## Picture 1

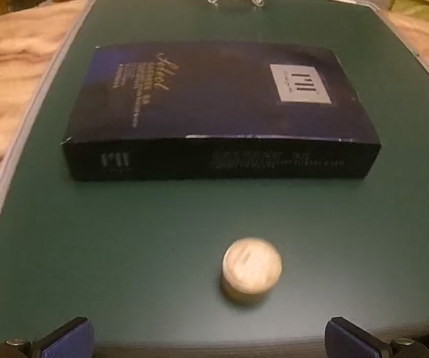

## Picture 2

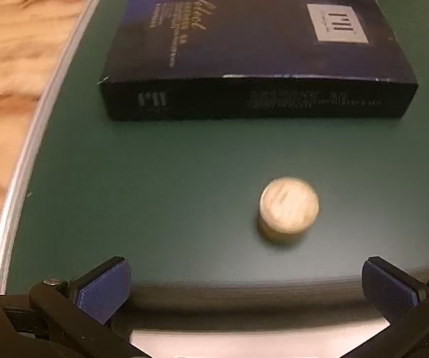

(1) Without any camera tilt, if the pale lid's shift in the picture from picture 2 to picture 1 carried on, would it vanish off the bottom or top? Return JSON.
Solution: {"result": "bottom"}
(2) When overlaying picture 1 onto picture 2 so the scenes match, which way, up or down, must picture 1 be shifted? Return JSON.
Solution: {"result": "up"}
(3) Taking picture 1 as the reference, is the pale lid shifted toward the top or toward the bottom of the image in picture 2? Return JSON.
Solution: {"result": "toward the top"}
